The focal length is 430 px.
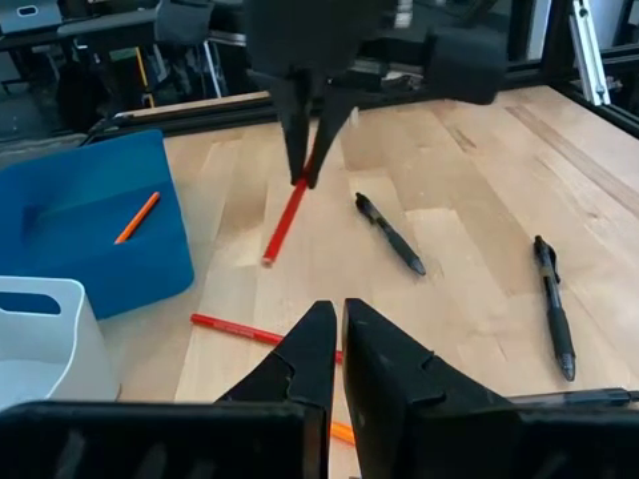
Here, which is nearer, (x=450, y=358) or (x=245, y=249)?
(x=450, y=358)

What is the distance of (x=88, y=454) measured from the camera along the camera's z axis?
0.114ft

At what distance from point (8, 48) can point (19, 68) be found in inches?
71.11

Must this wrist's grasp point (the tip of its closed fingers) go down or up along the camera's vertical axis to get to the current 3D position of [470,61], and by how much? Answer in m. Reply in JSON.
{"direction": "up", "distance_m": 0.106}

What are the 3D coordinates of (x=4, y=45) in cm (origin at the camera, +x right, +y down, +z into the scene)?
(-117.3, -72.2, 154.2)

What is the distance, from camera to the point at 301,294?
0.35 metres

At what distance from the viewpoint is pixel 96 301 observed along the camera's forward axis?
337mm

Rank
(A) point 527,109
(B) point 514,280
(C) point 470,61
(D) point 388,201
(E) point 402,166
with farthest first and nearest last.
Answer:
(A) point 527,109 → (E) point 402,166 → (D) point 388,201 → (B) point 514,280 → (C) point 470,61

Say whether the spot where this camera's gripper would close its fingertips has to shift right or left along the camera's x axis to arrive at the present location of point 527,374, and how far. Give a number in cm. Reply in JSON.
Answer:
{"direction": "right", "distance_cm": 12.2}

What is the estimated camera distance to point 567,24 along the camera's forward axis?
24.49 inches

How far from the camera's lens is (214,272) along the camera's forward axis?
384 mm

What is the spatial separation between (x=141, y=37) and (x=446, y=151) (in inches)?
30.24

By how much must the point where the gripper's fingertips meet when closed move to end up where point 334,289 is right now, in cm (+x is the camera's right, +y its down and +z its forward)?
(0.7, 2.0, 23.9)

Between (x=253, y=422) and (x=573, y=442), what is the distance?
0.086 ft

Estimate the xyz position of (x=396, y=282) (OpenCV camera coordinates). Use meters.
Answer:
(0.060, 0.035, 0.346)

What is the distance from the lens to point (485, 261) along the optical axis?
0.36 meters

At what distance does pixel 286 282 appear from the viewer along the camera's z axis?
0.36 metres

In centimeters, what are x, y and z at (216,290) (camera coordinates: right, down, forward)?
(-8.8, 4.4, 36.2)

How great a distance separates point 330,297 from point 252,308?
0.206 feet

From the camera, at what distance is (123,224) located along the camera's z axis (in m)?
0.47

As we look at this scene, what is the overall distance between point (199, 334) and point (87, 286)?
0.10 m

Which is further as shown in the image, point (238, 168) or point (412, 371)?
point (238, 168)

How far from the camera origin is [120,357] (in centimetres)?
31.3

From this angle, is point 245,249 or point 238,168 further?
point 238,168

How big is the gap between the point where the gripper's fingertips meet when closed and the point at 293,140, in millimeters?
172

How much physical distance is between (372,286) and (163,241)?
168 millimetres

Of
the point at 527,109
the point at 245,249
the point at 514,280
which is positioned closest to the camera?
the point at 514,280
